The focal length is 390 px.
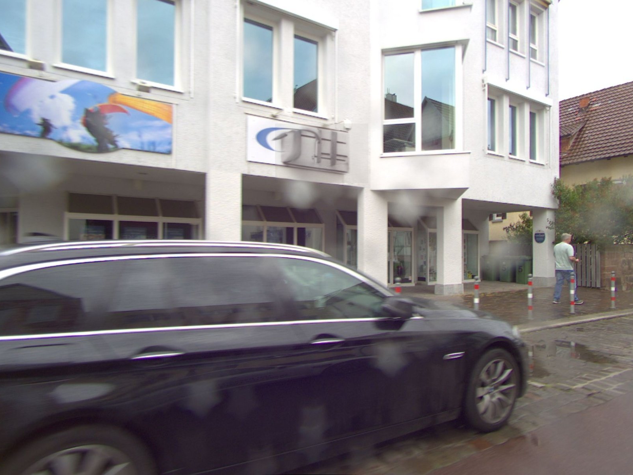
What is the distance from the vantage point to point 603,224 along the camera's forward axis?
1359cm

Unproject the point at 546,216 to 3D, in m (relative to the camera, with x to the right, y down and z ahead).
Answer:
(8.78, -0.76, 15.02)

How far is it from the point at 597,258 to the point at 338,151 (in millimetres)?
10865

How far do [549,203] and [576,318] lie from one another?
8.28 m

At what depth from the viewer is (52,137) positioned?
675 cm

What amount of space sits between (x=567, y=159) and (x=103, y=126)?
2291 centimetres

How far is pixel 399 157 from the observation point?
10071mm

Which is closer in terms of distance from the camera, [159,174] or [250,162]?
[250,162]

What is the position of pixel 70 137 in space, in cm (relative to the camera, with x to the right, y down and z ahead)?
(-437, -170, 687)

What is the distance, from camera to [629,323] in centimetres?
773

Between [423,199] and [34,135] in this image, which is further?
[423,199]

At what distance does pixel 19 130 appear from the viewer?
21.4 ft

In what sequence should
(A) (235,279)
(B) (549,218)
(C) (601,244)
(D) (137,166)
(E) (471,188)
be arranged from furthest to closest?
(B) (549,218), (C) (601,244), (E) (471,188), (D) (137,166), (A) (235,279)

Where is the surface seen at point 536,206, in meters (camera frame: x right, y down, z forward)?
(8.53, -1.15, 15.21)

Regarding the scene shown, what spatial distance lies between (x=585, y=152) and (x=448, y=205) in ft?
45.8

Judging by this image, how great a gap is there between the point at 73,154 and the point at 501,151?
40.9ft

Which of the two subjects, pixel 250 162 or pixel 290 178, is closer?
pixel 250 162

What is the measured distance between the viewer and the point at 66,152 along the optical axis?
690cm

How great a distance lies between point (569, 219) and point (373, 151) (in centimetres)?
872

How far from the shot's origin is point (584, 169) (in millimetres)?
21863

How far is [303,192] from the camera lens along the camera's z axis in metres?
12.2

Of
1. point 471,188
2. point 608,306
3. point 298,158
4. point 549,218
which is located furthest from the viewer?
point 549,218

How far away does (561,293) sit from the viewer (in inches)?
406
